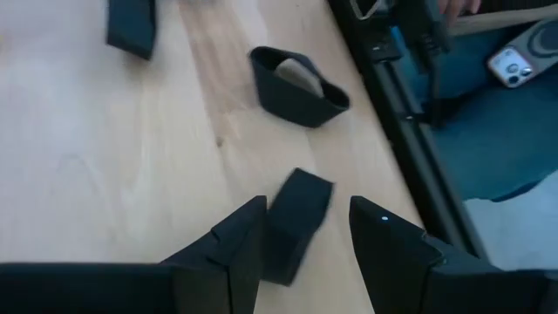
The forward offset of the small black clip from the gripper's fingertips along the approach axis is 1 cm.
